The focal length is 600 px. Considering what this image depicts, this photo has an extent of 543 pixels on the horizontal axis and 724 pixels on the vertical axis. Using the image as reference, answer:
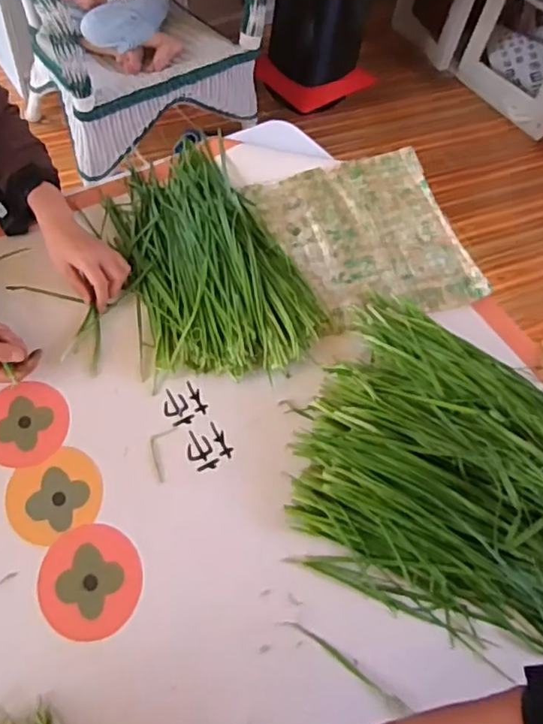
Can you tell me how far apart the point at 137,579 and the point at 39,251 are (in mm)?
429

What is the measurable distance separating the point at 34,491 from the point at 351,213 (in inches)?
21.26

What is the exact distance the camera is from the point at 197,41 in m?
1.526

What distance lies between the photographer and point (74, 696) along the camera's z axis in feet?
1.772

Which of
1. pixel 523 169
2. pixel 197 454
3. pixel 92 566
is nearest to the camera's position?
pixel 92 566

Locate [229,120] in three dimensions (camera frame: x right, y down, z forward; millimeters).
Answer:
(-135, -769, 1780)

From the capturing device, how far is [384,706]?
1.893 ft

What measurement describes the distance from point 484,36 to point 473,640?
1985 millimetres

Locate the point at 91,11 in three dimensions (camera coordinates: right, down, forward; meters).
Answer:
(-0.463, -0.904, 1.391)

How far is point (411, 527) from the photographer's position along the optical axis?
2.028 ft

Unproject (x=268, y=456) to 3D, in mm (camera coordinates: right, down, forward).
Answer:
(-6, 94, 663)

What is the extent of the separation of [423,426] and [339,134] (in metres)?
1.563

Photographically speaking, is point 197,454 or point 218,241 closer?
point 197,454

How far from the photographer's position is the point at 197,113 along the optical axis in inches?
72.29

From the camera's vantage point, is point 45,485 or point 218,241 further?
point 218,241

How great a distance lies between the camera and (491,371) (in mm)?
682

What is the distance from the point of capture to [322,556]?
24.34 inches

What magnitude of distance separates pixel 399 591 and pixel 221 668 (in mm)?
183

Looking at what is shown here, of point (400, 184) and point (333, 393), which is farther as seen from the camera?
point (400, 184)

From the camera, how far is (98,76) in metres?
1.332

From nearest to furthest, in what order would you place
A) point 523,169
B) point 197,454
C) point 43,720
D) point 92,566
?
point 43,720 → point 92,566 → point 197,454 → point 523,169

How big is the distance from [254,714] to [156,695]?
8.6 cm

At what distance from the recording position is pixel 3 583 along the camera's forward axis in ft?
1.877
